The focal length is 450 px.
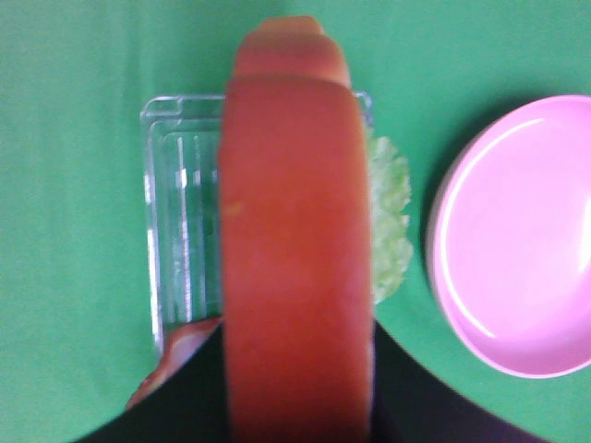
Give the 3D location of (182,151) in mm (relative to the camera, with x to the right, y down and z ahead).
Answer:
(-73, -33, 300)

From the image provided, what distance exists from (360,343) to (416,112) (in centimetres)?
29.9

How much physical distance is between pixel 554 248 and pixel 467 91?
146mm

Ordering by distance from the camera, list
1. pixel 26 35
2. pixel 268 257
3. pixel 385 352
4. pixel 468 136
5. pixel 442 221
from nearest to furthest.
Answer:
1. pixel 268 257
2. pixel 385 352
3. pixel 26 35
4. pixel 442 221
5. pixel 468 136

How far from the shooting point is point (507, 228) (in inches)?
14.08

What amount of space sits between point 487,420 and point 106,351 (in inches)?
11.50

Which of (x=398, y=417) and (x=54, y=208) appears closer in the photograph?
(x=398, y=417)

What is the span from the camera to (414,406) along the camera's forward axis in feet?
0.221

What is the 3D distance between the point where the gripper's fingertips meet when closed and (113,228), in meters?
0.211

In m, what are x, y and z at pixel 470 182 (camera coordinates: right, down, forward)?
(0.130, -0.014, 0.337)

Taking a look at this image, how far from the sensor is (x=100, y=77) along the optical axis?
0.284 meters

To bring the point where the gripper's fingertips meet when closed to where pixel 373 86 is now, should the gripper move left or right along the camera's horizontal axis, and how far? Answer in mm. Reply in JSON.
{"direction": "right", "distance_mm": 57}

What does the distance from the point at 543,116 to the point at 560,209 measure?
7.8 centimetres

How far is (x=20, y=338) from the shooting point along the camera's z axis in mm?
292

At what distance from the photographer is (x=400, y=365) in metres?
0.081

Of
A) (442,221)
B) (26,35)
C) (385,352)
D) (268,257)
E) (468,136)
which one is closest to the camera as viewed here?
(268,257)

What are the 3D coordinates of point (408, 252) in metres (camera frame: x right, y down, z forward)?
(0.071, 0.032, 0.283)

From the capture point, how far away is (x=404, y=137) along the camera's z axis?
13.17 inches

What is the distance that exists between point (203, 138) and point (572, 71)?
0.946ft

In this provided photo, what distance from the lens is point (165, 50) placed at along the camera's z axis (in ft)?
0.955

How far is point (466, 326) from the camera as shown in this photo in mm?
345

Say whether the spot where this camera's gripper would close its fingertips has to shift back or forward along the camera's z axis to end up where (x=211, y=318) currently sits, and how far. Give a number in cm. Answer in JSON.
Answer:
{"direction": "forward", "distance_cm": 19.5}

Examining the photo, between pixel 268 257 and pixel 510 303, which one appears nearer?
pixel 268 257

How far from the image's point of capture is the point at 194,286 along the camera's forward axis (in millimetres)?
313

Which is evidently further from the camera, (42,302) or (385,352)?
(42,302)

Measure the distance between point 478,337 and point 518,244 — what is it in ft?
0.261

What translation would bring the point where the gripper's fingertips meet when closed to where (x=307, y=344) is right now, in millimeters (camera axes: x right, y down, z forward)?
(2, -13, -63)
